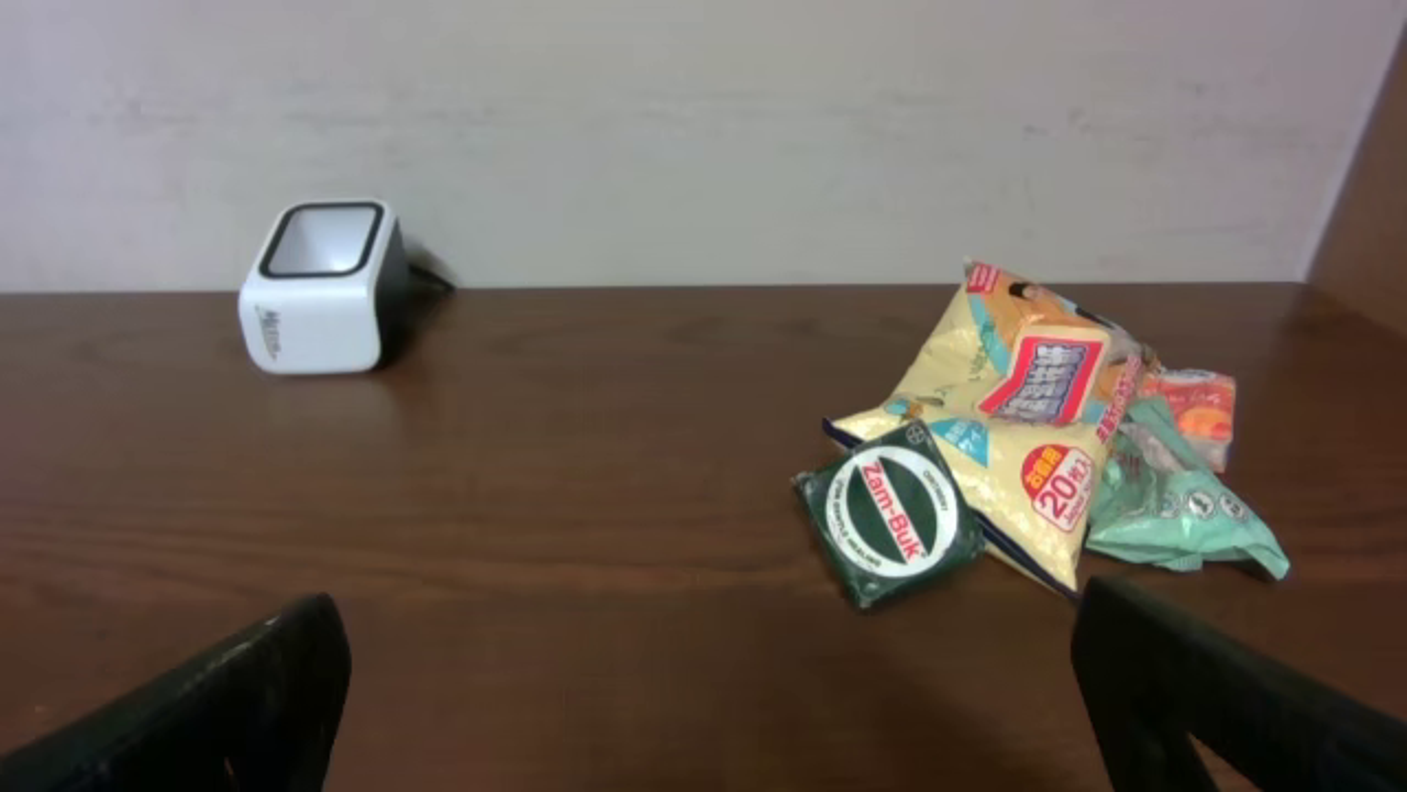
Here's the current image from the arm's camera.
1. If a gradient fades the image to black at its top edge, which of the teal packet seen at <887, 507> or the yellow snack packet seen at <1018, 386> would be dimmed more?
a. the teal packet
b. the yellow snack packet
b
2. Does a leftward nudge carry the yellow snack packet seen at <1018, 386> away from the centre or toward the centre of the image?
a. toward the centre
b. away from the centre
a
